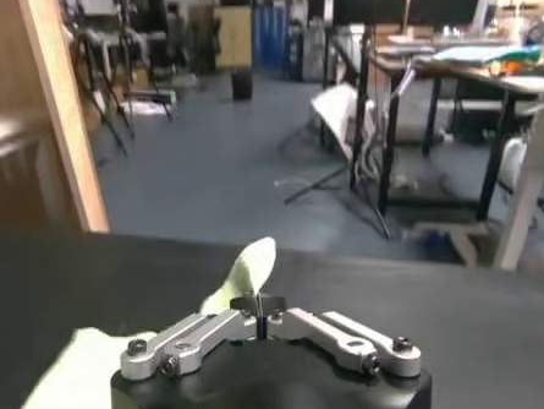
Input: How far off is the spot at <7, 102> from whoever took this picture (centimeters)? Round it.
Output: 122 centimeters.
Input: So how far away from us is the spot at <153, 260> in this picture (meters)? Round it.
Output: 0.36 meters.
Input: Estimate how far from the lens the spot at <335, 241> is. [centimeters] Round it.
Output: 195 centimeters.
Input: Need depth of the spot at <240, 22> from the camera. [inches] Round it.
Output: 279 inches.
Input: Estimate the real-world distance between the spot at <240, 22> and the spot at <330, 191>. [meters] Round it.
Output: 5.65 meters.
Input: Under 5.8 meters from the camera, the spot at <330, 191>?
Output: Yes.
